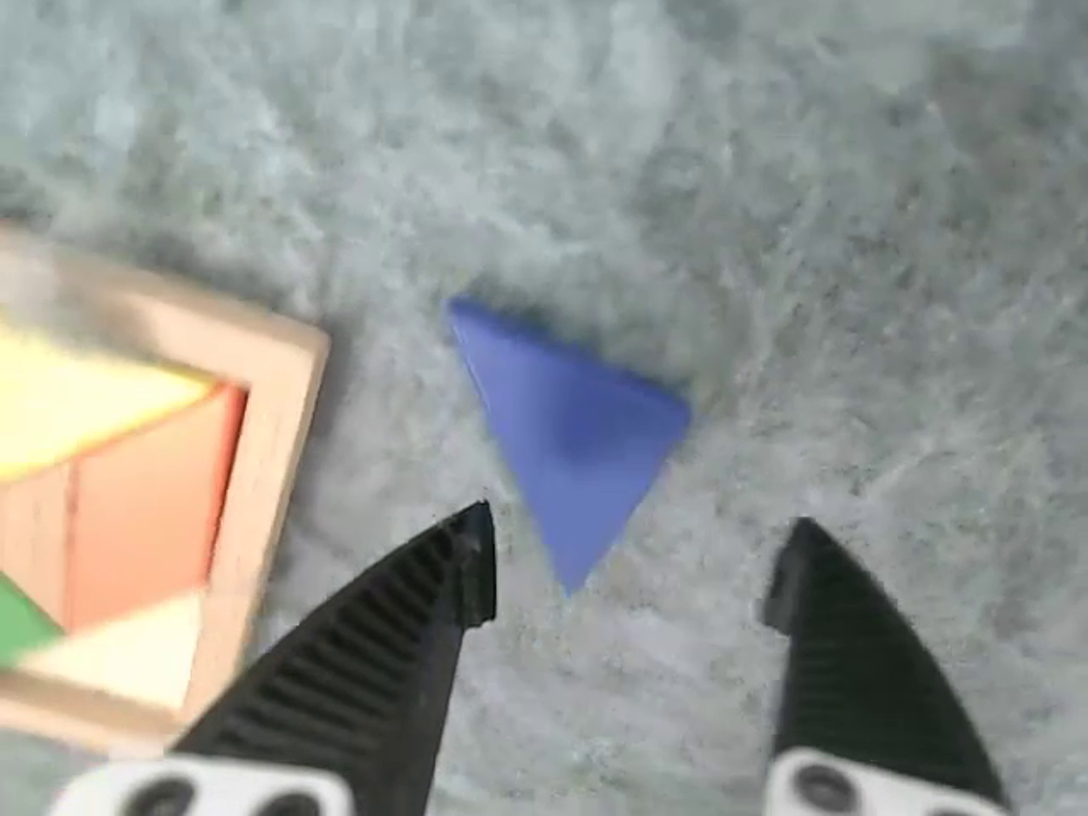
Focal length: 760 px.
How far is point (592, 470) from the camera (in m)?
0.14
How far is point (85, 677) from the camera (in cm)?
17.5
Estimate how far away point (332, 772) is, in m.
0.08
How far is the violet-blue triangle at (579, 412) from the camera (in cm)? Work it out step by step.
Actual size ≈ 3.0 cm
Edge pixels: (500, 450), (651, 380)
Size in pixels = √((651 - 500)² + (450 - 380)²) = 166 px
Depth = focal length × actual size / size in pixels = 760 × 3.0 / 166 = 13.7 cm
